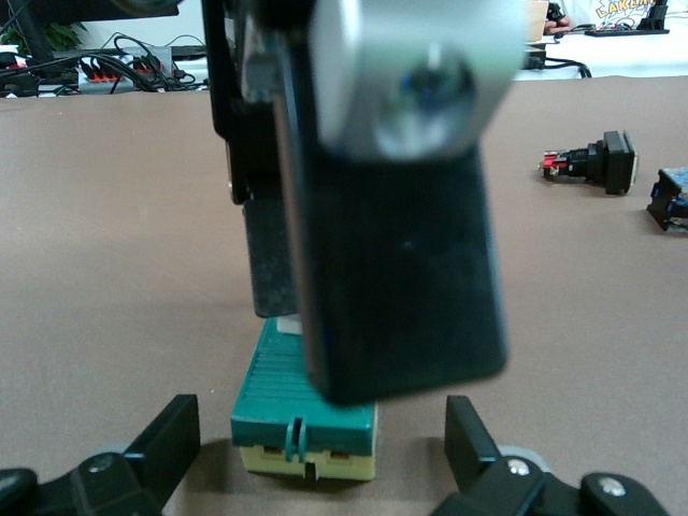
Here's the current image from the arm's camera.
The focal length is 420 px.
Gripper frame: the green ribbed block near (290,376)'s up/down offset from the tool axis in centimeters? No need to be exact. Up by 3 cm.
